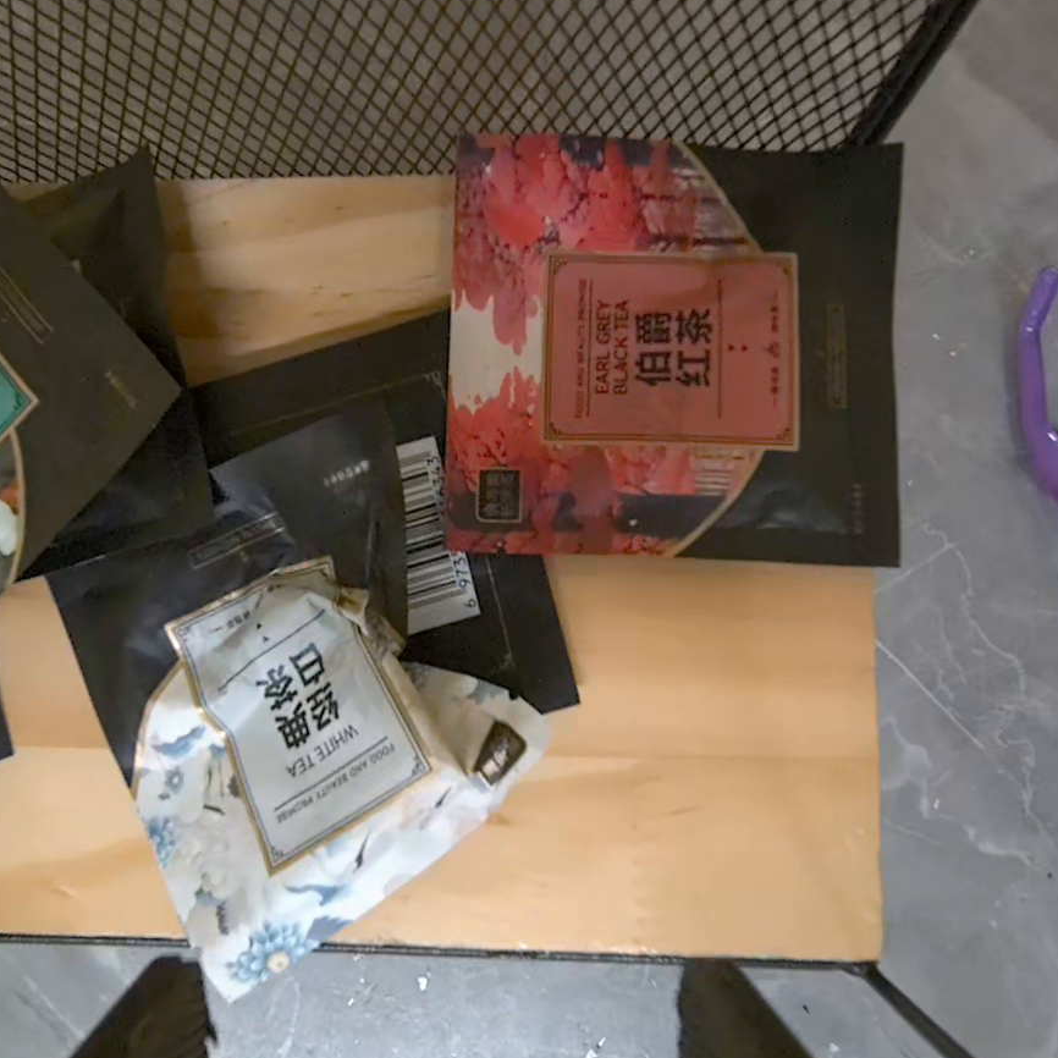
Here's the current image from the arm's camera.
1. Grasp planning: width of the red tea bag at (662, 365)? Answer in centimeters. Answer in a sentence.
The red tea bag at (662, 365) is approximately 9.0 cm in width.
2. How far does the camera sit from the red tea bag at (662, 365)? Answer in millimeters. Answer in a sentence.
From the lens, the red tea bag at (662, 365) is about 168 mm away.
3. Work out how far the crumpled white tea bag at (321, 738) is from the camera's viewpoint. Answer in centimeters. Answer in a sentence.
The camera is separated from the crumpled white tea bag at (321, 738) by 15.5 cm.
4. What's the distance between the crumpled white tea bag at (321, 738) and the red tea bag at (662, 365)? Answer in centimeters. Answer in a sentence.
In the real scene, the crumpled white tea bag at (321, 738) and the red tea bag at (662, 365) are separated by 9.6 cm, point to point.
